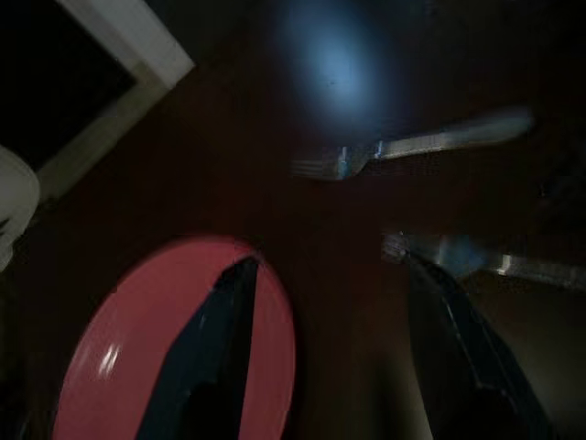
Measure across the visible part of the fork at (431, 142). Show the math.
Actual span ≈ 17.7 cm
Edges: (294, 174), (532, 119)
Span in the image = √((532 − 294)² + (174 − 119)²) = 244 px
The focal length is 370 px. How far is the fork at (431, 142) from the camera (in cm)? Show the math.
Distance from the camera = focal length × actual span ÷ span in the image = 370 × 17.7 ÷ 244 = 26.8 cm
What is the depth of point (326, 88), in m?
0.364
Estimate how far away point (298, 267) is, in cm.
27.1
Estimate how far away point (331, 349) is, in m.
0.228
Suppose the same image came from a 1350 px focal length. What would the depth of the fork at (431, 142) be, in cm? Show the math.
Distance from the camera = focal length × actual span ÷ span in the image = 1350 × 17.7 ÷ 244 = 97.9 cm
